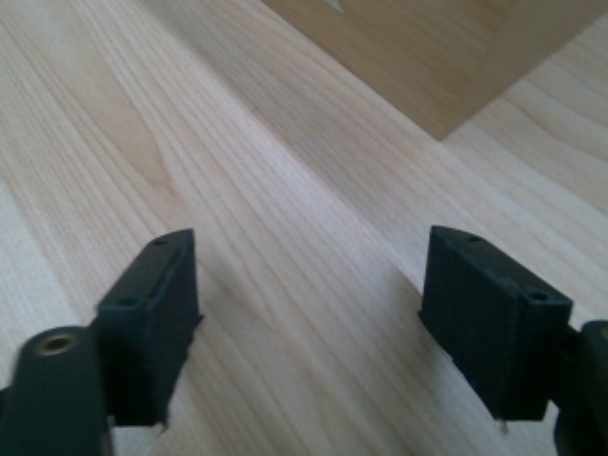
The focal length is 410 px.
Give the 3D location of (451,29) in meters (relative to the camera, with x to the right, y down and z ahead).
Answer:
(0.038, -0.052, 0.110)

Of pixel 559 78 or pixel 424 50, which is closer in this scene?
pixel 424 50

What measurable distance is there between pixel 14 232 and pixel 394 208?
0.111 metres

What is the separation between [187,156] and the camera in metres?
0.128

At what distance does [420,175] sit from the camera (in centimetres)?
12.8

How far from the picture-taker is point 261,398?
98mm

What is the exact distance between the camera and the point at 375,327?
10.7cm

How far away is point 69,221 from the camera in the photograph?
0.116 m

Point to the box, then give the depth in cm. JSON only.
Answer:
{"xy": [436, 57], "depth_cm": 11.8}

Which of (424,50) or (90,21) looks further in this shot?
(90,21)

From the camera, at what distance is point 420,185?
12.7 cm

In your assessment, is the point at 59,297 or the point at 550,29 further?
the point at 550,29

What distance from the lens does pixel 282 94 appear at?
14.1cm

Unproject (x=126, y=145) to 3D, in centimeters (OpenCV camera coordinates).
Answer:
(-5.7, -2.7, 12.9)

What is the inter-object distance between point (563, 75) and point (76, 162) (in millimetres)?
167

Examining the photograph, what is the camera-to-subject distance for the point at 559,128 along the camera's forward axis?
0.455ft

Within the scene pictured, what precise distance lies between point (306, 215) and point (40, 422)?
8.5 cm

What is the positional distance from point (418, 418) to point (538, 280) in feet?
0.156
